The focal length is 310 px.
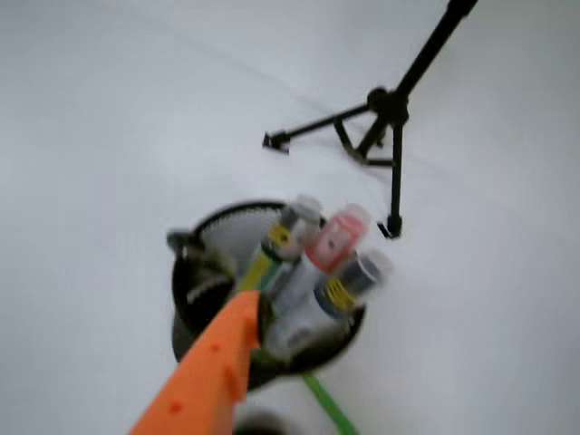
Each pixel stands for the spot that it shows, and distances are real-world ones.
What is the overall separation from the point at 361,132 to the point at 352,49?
0.10 metres

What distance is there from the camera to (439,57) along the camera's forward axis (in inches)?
13.74

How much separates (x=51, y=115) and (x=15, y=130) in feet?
0.10

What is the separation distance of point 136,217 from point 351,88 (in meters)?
0.30

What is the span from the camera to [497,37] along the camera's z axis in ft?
1.06

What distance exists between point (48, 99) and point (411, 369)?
39.9 cm

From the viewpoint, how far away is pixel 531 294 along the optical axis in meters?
0.35

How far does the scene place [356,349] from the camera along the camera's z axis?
0.24m

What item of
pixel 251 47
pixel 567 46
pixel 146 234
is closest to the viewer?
pixel 146 234

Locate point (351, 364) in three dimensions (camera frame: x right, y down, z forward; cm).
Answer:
(3.8, 10.7, 23.3)

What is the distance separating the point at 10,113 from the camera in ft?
0.86

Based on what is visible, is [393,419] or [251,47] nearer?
[393,419]

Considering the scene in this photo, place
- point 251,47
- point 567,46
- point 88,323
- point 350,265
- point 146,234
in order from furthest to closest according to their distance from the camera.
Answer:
1. point 251,47
2. point 567,46
3. point 146,234
4. point 88,323
5. point 350,265

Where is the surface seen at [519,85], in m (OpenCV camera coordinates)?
(0.247, -0.154, 0.346)

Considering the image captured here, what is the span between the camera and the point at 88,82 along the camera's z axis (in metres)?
0.31

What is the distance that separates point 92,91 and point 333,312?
325 mm

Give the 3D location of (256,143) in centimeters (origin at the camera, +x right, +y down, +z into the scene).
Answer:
(-4.8, -8.9, 34.4)

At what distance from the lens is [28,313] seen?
0.19 m

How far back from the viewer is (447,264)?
1.091 ft

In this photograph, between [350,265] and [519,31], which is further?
[519,31]

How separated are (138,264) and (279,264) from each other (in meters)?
0.13

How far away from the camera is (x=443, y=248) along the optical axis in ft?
1.13

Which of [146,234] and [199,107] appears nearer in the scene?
[146,234]
